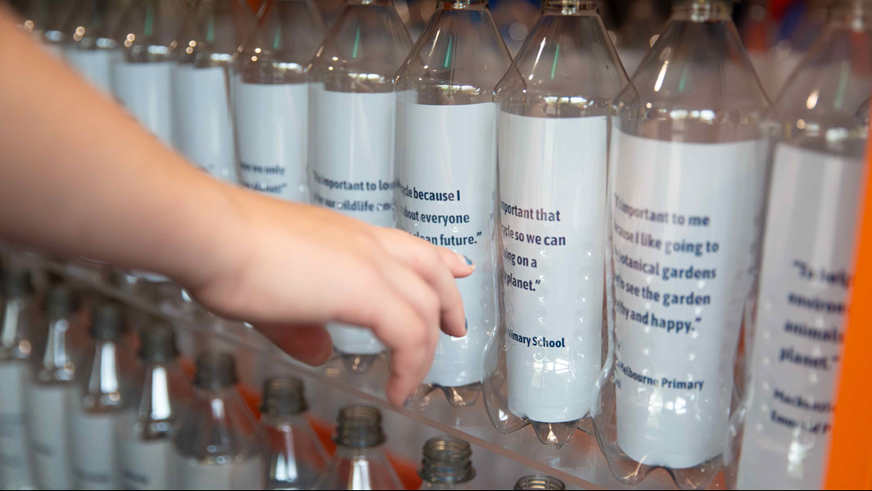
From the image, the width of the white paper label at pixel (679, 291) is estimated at 0.059 meters.
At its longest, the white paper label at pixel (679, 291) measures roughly 0.145 meters.
